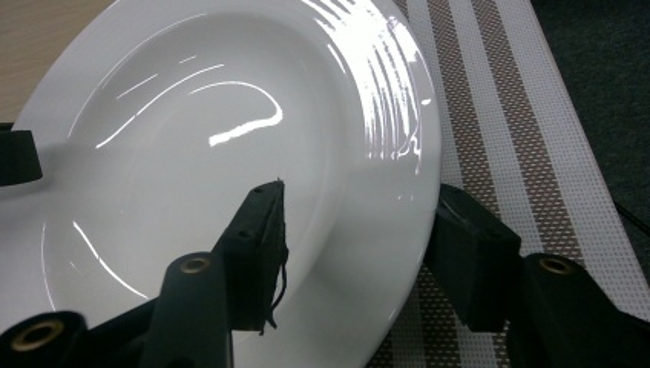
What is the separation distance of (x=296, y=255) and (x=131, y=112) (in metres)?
0.138

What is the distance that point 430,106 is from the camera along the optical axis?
0.089 meters

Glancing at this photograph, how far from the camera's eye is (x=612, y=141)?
0.739m

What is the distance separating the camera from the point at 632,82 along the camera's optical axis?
2.569 ft

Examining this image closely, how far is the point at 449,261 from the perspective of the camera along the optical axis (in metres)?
0.080

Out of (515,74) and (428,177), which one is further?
(515,74)

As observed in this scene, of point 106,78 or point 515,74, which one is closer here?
point 515,74

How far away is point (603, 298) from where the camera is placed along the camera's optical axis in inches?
2.26

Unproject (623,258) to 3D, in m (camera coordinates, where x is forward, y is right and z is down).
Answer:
(0.113, 0.102, 0.026)

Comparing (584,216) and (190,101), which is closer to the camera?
(584,216)

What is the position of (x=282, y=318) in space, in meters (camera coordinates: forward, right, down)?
(0.087, -0.011, 0.035)

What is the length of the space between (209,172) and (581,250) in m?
0.158

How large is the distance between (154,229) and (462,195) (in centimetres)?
14.4

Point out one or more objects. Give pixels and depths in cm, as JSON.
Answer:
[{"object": "plate", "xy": [190, 154], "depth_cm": 17.2}]

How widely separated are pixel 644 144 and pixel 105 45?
974 mm

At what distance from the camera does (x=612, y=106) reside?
30.38 inches

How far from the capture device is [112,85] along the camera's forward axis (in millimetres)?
180

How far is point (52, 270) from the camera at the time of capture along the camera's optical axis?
14.8 centimetres
